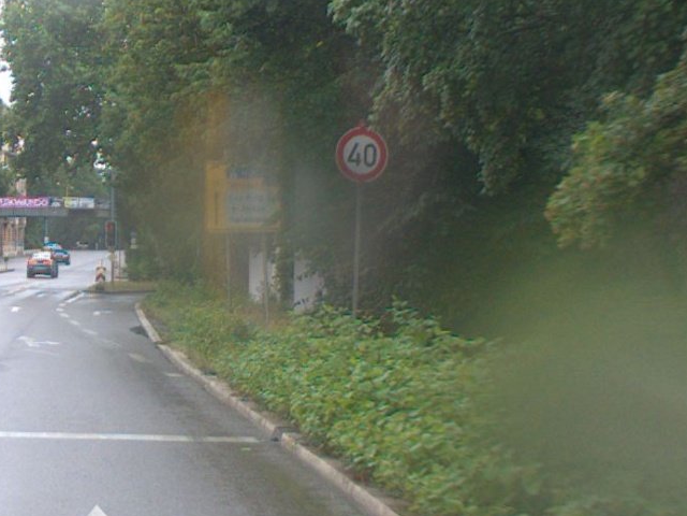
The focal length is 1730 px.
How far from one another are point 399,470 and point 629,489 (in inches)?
128

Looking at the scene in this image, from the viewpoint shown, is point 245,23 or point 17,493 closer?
point 17,493

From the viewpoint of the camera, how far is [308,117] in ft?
85.3

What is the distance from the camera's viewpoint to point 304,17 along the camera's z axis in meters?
25.9

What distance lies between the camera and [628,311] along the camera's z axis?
26814 millimetres

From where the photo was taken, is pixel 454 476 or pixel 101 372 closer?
pixel 454 476

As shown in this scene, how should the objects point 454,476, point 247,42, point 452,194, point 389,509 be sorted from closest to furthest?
point 454,476 → point 389,509 → point 452,194 → point 247,42

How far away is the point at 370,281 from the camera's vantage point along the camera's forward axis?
110 feet

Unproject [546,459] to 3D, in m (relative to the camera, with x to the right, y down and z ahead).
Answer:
(1.05, 1.00, 9.24)

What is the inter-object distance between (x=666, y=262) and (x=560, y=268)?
5.47 ft

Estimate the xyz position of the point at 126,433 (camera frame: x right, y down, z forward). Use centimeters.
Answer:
(-211, 164, 1678)

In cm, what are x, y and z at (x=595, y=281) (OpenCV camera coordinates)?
(377, 33, 2704)

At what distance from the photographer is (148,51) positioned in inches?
1595

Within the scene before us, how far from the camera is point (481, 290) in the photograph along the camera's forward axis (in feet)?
86.0

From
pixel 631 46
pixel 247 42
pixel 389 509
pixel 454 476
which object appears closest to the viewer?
pixel 454 476

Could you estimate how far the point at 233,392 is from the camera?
72.6ft

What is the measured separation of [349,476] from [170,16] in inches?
1185

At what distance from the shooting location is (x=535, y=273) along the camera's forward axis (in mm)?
27698

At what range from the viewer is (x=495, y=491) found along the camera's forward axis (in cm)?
953

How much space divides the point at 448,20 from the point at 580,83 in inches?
74.7

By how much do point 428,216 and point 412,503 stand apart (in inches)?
513

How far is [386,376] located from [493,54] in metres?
4.56

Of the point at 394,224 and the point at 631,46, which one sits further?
the point at 394,224
